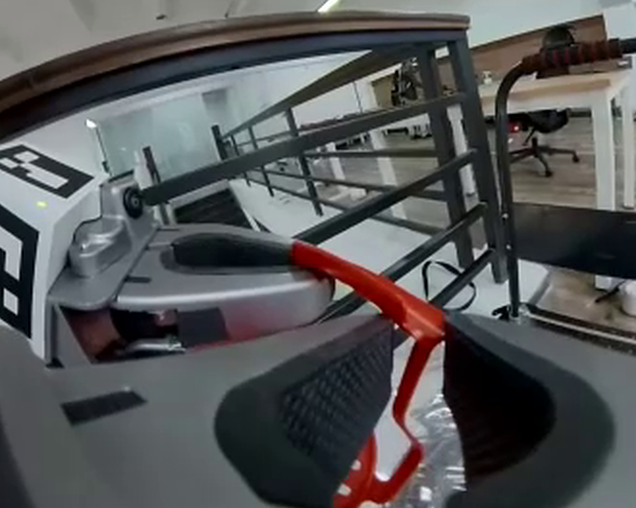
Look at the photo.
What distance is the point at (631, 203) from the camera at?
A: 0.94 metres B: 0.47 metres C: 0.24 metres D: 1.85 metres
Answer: A
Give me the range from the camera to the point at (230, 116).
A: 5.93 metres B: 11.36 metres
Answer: A
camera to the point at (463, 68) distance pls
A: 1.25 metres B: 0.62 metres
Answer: B
